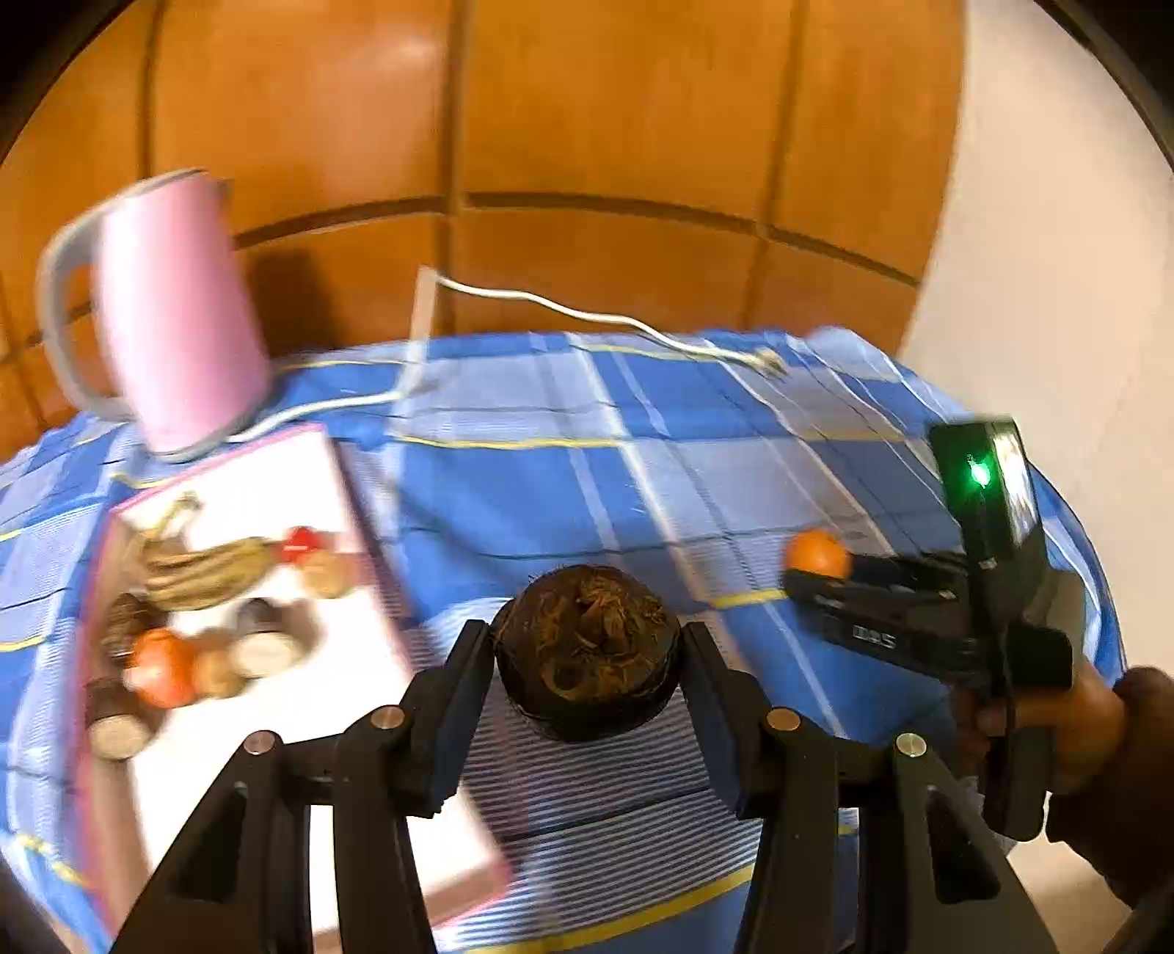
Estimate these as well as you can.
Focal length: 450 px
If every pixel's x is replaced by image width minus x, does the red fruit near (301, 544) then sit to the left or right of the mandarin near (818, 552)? right
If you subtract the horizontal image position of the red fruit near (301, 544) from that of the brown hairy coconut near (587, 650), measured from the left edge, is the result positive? yes
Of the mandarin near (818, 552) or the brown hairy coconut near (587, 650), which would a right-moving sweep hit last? the mandarin
